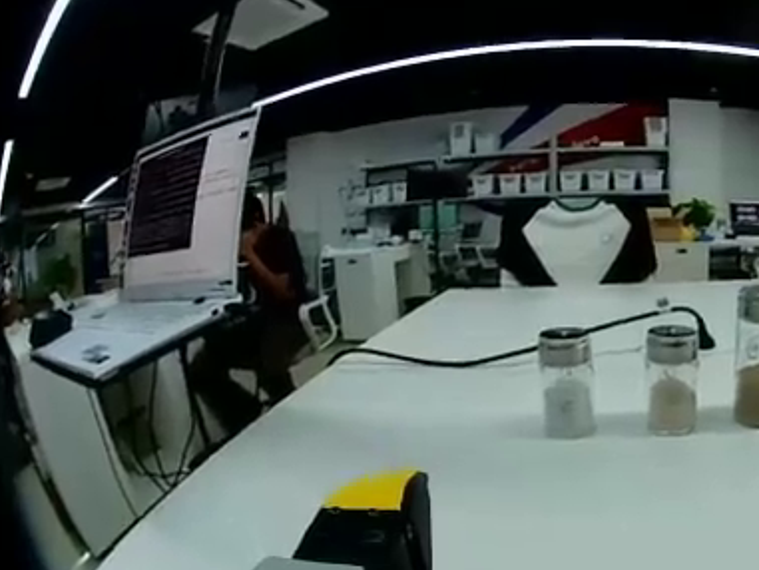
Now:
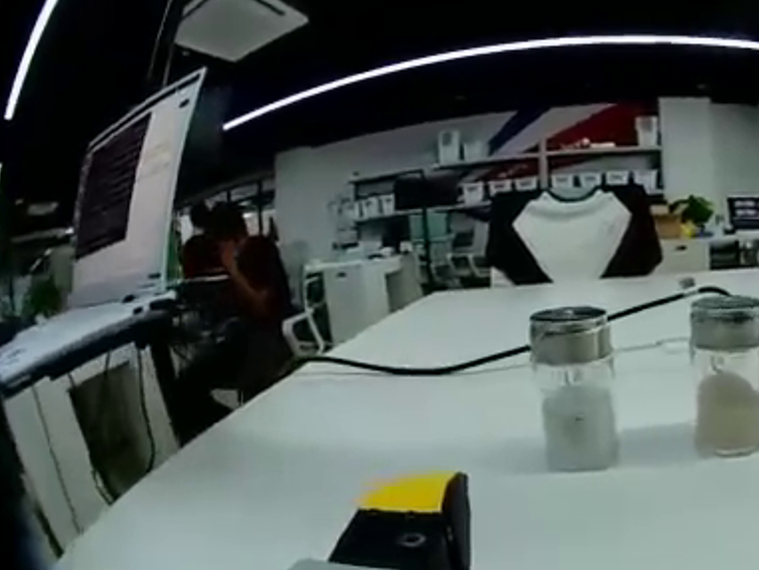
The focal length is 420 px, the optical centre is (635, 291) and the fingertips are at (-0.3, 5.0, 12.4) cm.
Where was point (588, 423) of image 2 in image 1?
[575, 407]
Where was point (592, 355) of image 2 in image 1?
[579, 361]
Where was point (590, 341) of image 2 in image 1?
[578, 353]
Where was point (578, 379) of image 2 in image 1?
[569, 375]
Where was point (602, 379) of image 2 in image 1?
[585, 377]
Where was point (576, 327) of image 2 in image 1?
[571, 344]
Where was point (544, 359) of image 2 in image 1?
[548, 364]
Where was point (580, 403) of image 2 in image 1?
[570, 392]
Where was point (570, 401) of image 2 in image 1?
[563, 390]
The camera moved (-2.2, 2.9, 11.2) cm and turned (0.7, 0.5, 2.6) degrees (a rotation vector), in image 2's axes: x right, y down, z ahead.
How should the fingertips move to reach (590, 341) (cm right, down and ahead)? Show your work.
In image 1: (578, 353)
Lens distortion: small
Corrected for the turn = (578, 353) rotated by (-0.7, -0.5, -2.6) degrees = (577, 361)
Parallax in y = 361 - 341 = 20 px
Pixels from centre = 361 - 291 = 70 px
Depth = (focal length * move down - pixels from centre * move ahead) / parallax = (420 * 2.9 - 70 * 11.2) / 20 = (1218 - 784) / 20 = 434 / 20 = 21.7 cm
Right of the camera = (x - centre x) * depth / focal length = (590 - 635) * 21.7 / 420 = -2.3 cm
Down from the camera = (y - centre y) * depth / focal length = (341 - 291) * 21.7 / 420 = 2.6 cm
Offset = (right, down, depth) - fingertips = (-2.3, 2.6, 21.7) - (-0.3, 5.0, 12.4) = (-2.0, -2.4, 9.3) cm
Would closing now pinch that exact spot? no
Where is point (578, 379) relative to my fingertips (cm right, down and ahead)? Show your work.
In image 1: (569, 375)
Lens distortion: small
Corrected for the turn = (569, 375) rotated by (-0.7, -0.5, -2.6) degrees = (569, 383)
Parallax in x = 569 - 578 = -9 px, too small to triangulate
Estimated depth ≈ 21.3 cm
Right of the camera ≈ -3.0 cm
Down from the camera ≈ 4.6 cm
Offset = (right, down, depth) - fingertips = (-3.0, 4.6, 21.3) - (-0.3, 5.0, 12.4) = (-2.7, -0.4, 8.9) cm
Would closing now pinch that exact spot? no
